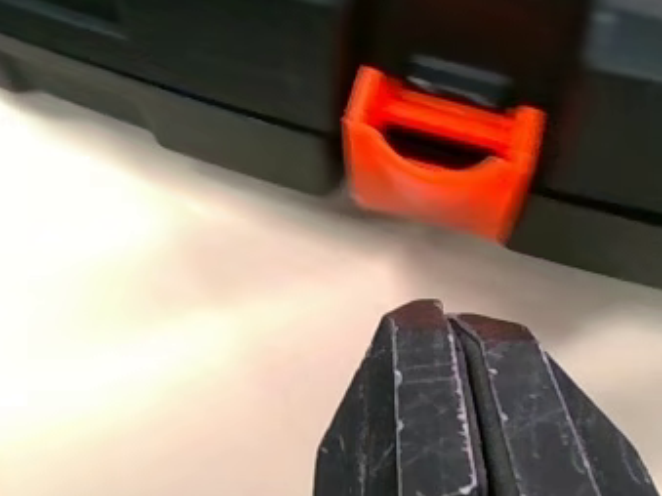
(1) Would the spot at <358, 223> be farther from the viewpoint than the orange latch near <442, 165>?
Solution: yes
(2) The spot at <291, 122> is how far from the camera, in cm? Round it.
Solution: 14cm
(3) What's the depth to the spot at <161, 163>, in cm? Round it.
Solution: 17cm
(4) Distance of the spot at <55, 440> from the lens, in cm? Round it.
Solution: 14cm
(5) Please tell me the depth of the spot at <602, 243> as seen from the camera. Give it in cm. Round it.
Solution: 14cm
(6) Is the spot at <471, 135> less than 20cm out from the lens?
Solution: yes
